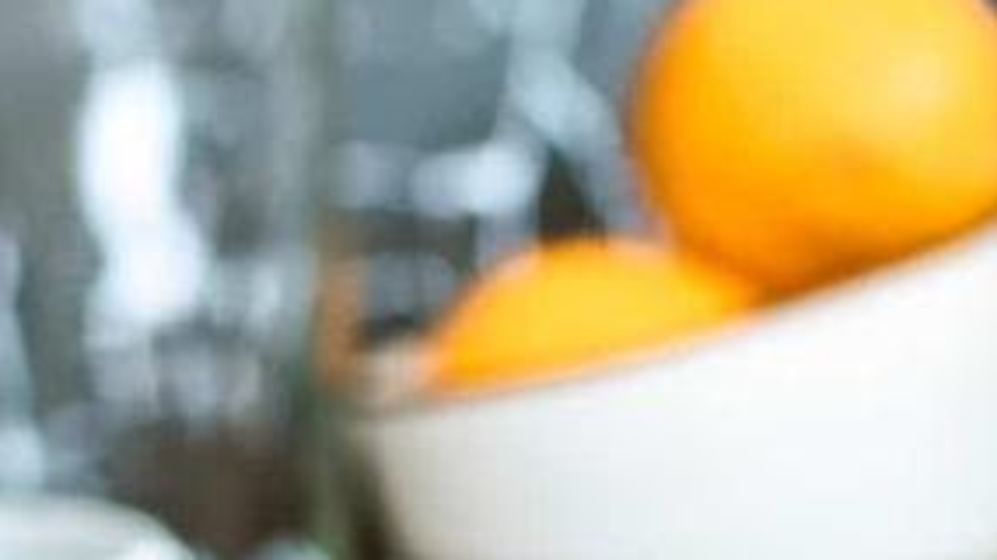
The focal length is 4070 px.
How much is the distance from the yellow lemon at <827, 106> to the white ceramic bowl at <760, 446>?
approximately 52 millimetres

